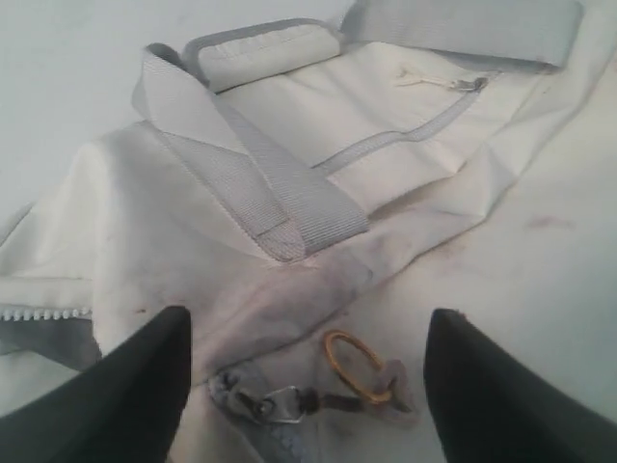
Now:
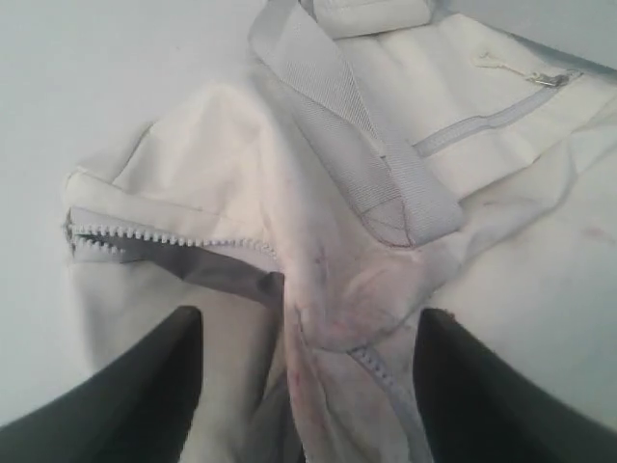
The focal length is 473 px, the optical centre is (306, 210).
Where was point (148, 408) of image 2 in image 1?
on the gripper
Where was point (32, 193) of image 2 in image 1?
out of view
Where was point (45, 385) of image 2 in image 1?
out of view
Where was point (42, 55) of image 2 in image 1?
out of view
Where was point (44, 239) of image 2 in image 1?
out of view
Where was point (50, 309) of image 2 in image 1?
out of view
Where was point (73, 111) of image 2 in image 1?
out of view
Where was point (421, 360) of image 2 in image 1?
on the gripper
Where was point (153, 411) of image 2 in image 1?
on the gripper
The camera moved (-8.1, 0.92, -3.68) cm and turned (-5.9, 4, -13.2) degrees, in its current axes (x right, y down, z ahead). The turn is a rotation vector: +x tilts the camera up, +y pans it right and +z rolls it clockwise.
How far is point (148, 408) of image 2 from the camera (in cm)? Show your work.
Match in image 1: it moves with the camera, so can't triangulate
Depth ~ 8.0 cm
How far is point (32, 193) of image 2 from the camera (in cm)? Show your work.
Match in image 1: out of view, so can't triangulate
Depth ~ 25.1 cm
